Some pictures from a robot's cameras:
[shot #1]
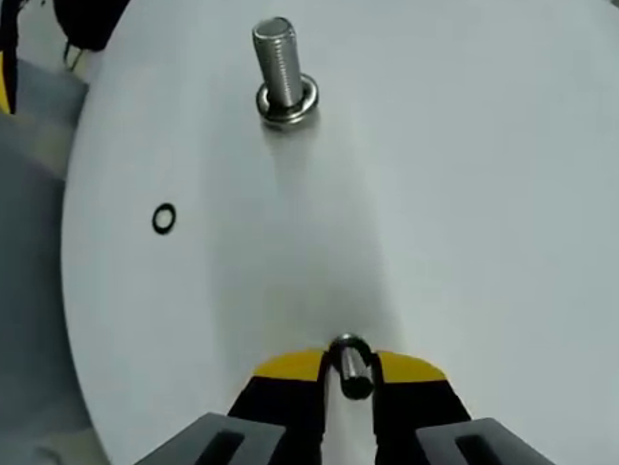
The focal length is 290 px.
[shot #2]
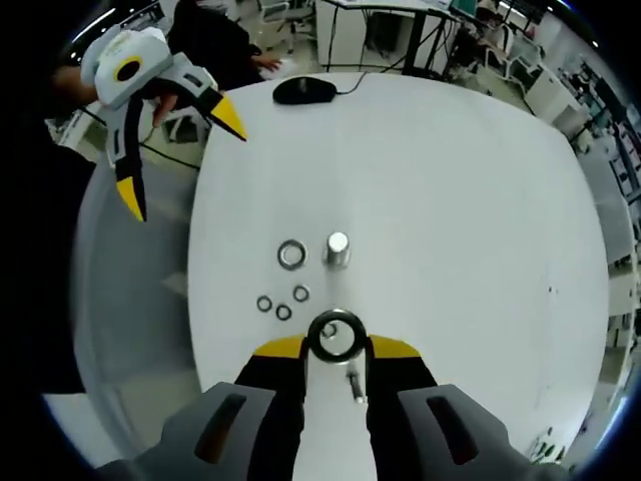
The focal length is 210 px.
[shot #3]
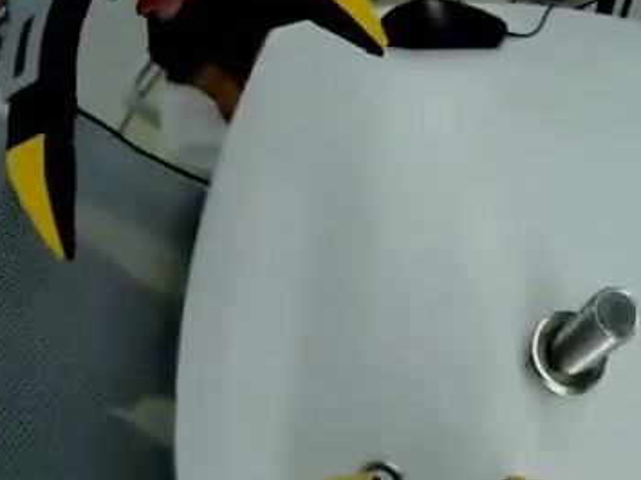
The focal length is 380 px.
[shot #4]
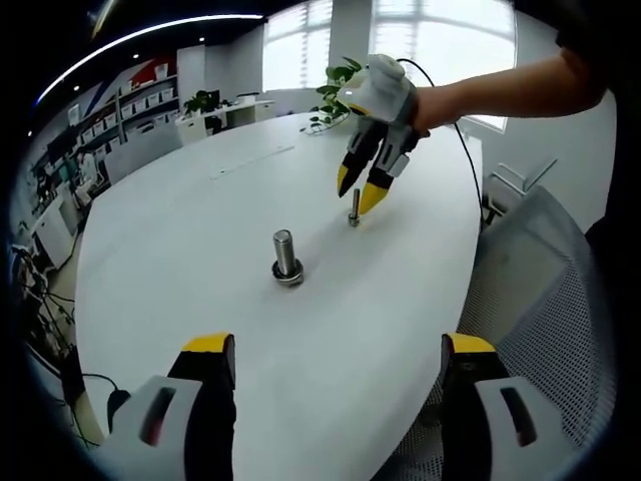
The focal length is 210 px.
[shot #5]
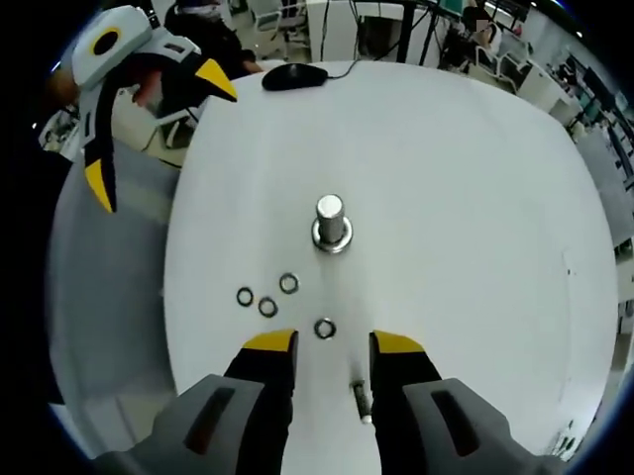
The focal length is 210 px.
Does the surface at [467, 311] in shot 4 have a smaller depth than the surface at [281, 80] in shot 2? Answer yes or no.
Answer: Yes.
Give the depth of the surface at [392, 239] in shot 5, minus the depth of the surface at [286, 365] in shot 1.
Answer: 10.2 centimetres.
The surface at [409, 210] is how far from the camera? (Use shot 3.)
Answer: 21.0 centimetres.
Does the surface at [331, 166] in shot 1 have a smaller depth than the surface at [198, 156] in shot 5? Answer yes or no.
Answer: Yes.
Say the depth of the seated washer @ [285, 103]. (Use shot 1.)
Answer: 14.4 centimetres.
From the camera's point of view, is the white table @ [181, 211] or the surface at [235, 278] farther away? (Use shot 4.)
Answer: The white table @ [181, 211].
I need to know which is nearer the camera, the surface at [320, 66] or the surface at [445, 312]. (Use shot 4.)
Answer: The surface at [445, 312].
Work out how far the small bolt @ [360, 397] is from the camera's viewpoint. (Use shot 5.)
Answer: 14.1 centimetres.
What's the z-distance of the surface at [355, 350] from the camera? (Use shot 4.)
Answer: 19.1 centimetres.
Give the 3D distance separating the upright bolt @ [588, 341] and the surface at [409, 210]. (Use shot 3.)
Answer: 12.7 centimetres.
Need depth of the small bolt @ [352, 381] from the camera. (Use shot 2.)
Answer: 20.0 centimetres.
